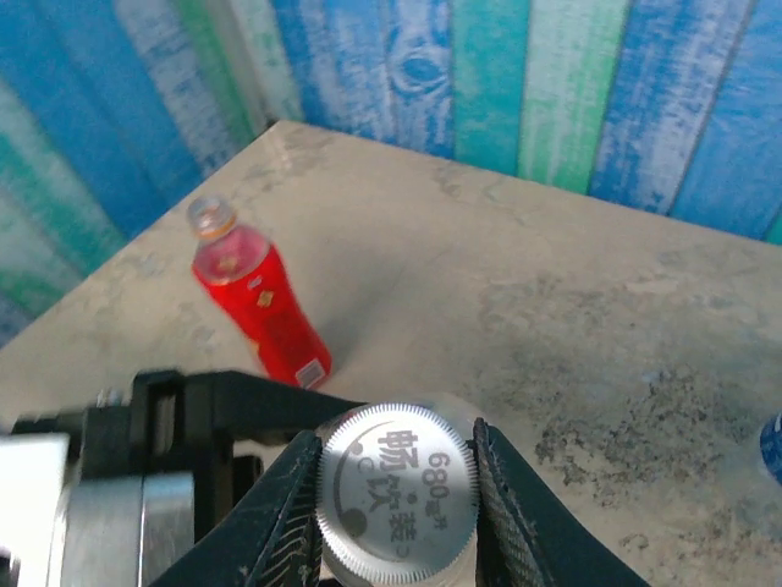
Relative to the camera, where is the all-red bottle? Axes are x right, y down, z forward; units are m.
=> (-0.108, -0.019, 0.336)
